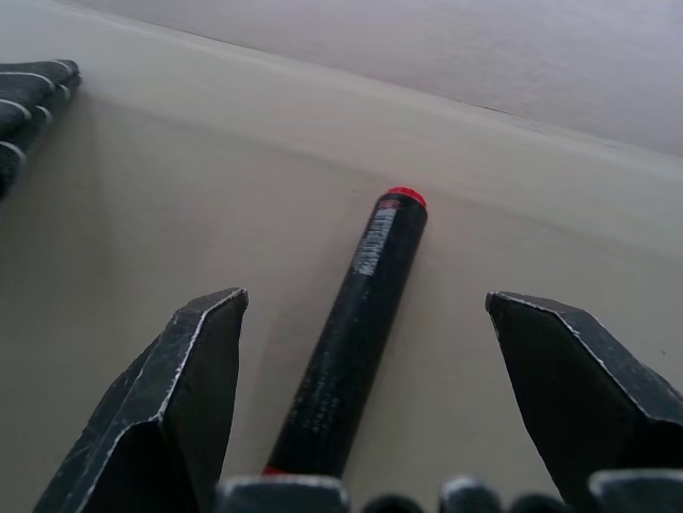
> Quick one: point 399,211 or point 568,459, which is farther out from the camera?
point 399,211
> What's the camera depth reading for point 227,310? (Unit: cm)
about 8.6 cm
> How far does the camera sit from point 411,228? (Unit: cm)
about 13.7 cm
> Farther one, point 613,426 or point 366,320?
point 366,320
